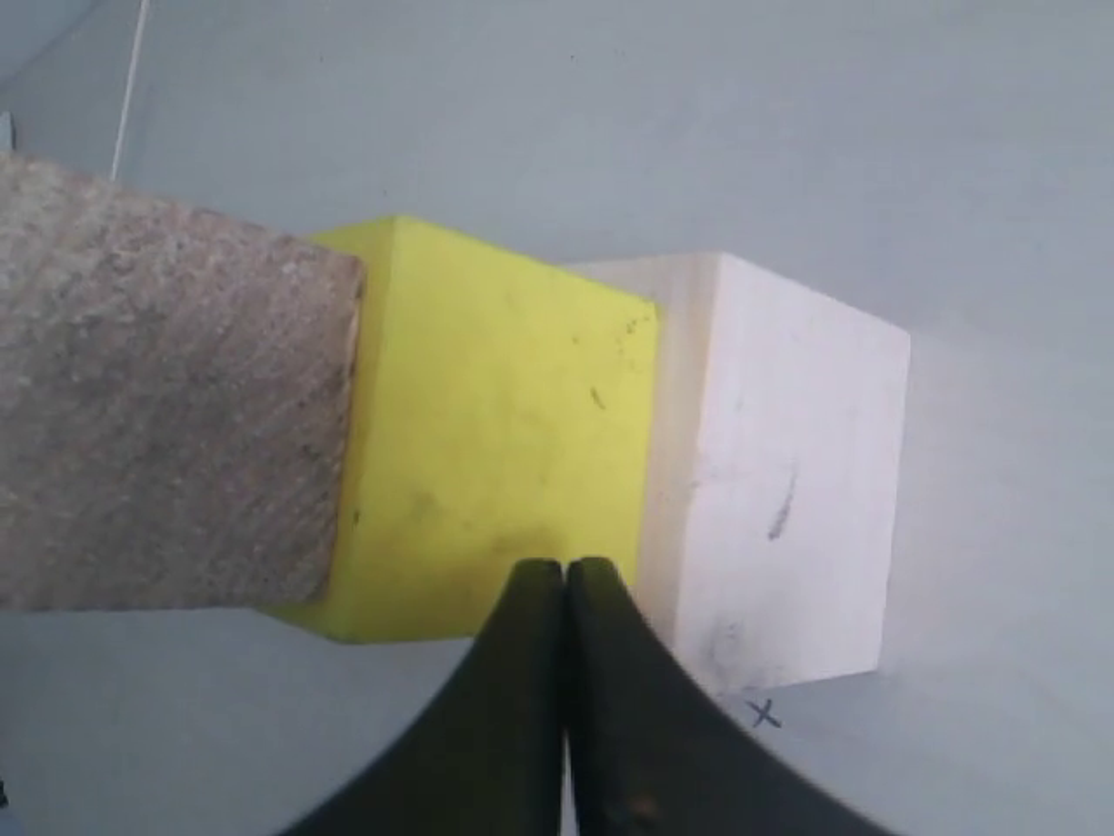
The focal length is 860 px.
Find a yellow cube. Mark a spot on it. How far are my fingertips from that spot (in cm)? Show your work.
Where the fingertips would meet: at (565, 626), depth ≈ 12.0 cm
Yellow cube: at (505, 391), depth ≈ 13.2 cm
Ahead = object depth − fingertip depth = 13.2 − 12.0 = 1.2 cm
Right of the fingertips ≈ -0.9 cm
Down from the fingertips ≈ -3.3 cm
Total distance = √(ahead² + right² + down²) = √(1.2² + (-0.9)² + (-3.3)²) = 3.6 cm
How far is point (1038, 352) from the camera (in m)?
0.182
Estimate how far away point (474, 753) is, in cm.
7.1
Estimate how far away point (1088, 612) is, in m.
0.170
